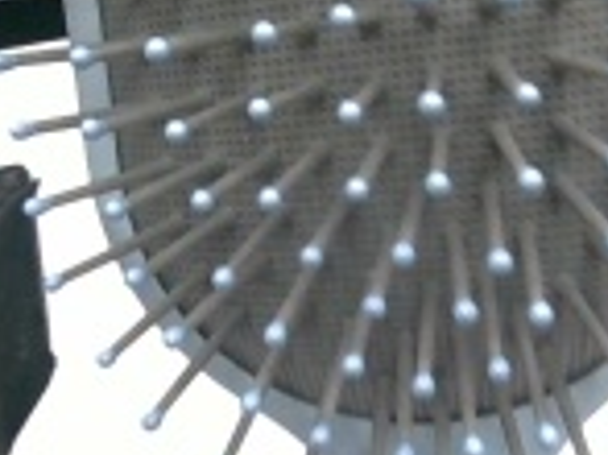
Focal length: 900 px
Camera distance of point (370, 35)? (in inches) Roughly 3.1 in from the viewpoint.
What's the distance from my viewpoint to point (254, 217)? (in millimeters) That's 82 mm.
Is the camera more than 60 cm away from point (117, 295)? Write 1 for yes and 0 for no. 0
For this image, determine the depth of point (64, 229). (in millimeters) Approximately 337 mm.
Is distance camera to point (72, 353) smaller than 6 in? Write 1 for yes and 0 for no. 0
